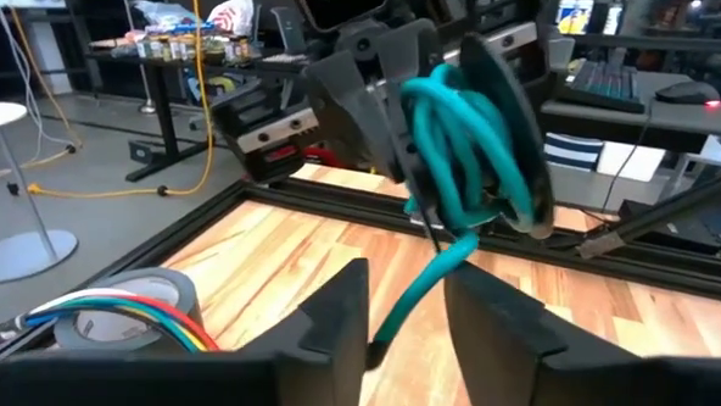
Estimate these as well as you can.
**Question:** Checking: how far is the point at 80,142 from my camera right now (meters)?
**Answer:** 3.264 meters.

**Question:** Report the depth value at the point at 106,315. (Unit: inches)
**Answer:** 12.6 inches.

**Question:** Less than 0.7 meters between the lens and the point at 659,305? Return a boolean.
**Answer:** True

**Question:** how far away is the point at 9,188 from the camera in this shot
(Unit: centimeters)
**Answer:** 247.7 centimeters.

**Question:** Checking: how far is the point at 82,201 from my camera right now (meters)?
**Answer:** 2.352 meters.

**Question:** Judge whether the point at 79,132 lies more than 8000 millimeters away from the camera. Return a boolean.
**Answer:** False

